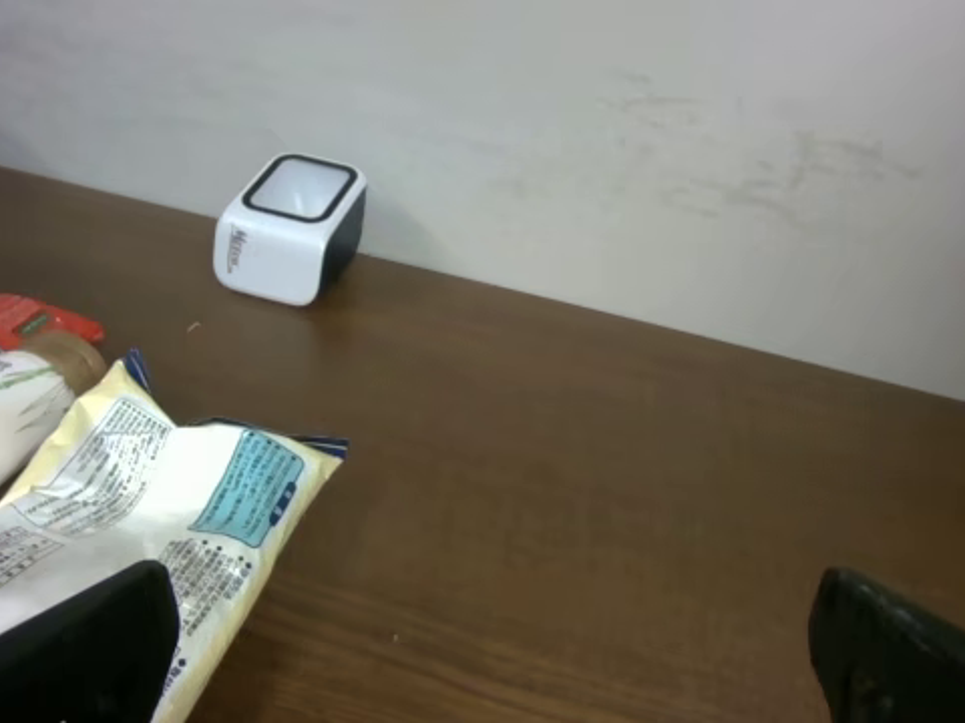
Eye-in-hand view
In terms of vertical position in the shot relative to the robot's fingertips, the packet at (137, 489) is further up.
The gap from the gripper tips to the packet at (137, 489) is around 0.248 m.
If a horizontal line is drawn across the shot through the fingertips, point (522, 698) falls below it.
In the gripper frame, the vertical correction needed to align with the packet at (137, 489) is 0.100 m down.
